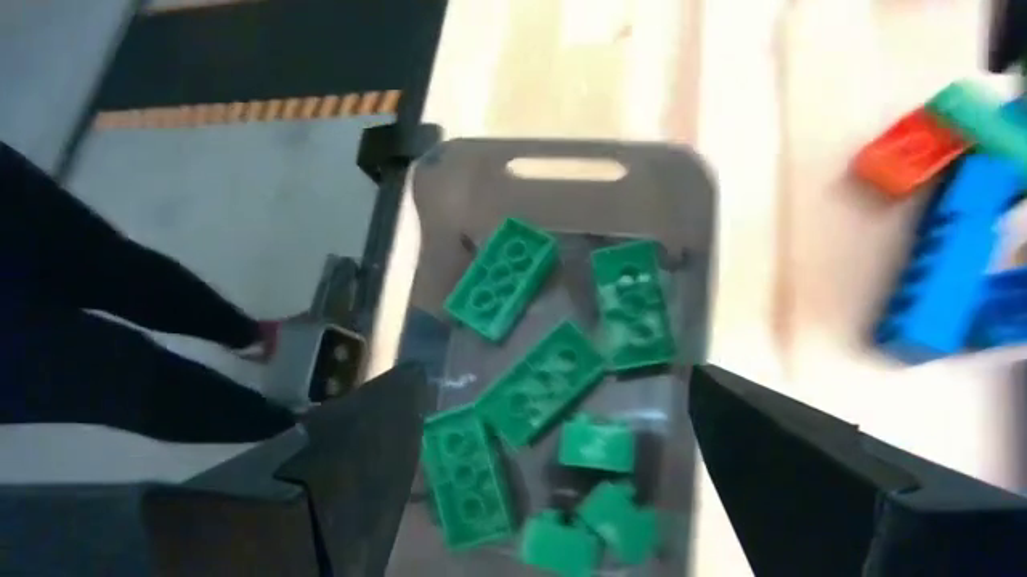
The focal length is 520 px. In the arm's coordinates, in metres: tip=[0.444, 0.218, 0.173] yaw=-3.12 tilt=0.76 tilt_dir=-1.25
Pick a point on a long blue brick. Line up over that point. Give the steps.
Long blue brick: pixel (925, 322)
Spot straight below the gripper: (624, 435)
Error right in the picture ≈ 0.132 m
Error up in the picture ≈ 0.045 m
Picture right, in the arm's axes = (cos(yaw), sin(yaw)) = (cos(-3.12), sin(-3.12)) = (-1.000, -0.022)
Picture up, in the arm's axes = (-sin(yaw), cos(yaw)) = (0.022, -1.000)
Move = error right × picture right + error up × picture up = 0.132 × (-1.000, -0.022) + 0.045 × (0.022, -1.000) = (-0.131, -0.048) m
Target = tip + move = (0.444, 0.218) + (-0.131, -0.048) = (0.313, 0.170) m
Length of the move = √((-0.131)² + (-0.048)²) = 0.140 m
Lined up before moving (within 0.02 m)? 0.140 ≥ 0.02, so no
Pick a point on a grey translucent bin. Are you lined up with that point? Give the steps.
Grey translucent bin: pixel (653, 205)
Spot straight below the gripper: (624, 435)
Error right in the picture ≈ 0.023 m
Error up in the picture ≈ 0.113 m
Picture right, in the arm's axes = (cos(yaw), sin(yaw)) = (cos(-3.12), sin(-3.12)) = (-1.000, -0.022)
Picture up, in the arm's axes = (-sin(yaw), cos(yaw)) = (0.022, -1.000)
Move = error right × picture right + error up × picture up = 0.023 × (-1.000, -0.022) + 0.113 × (0.022, -1.000) = (-0.021, -0.114) m
Target = tip + move = (0.444, 0.218) + (-0.021, -0.114) = (0.423, 0.104) m
Length of the move = √((-0.021)² + (-0.114)²) = 0.116 m
Lined up (within 0.02 m)? 0.116 ≥ 0.02, so no
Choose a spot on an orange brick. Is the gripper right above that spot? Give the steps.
Orange brick: pixel (907, 154)
Spot straight below the gripper: (624, 435)
Error right in the picture ≈ 0.149 m
Error up in the picture ≈ 0.135 m
Picture right, in the arm's axes = (cos(yaw), sin(yaw)) = (cos(-3.12), sin(-3.12)) = (-1.000, -0.022)
Picture up, in the arm's axes = (-sin(yaw), cos(yaw)) = (0.022, -1.000)
Move = error right × picture right + error up × picture up = 0.149 × (-1.000, -0.022) + 0.135 × (0.022, -1.000) = (-0.146, -0.138) m
Target = tip + move = (0.444, 0.218) + (-0.146, -0.138) = (0.298, 0.080) m
Length of the move = √((-0.146)² + (-0.138)²) = 0.201 m
Lined up (within 0.02 m)? 0.201 ≥ 0.02, so no
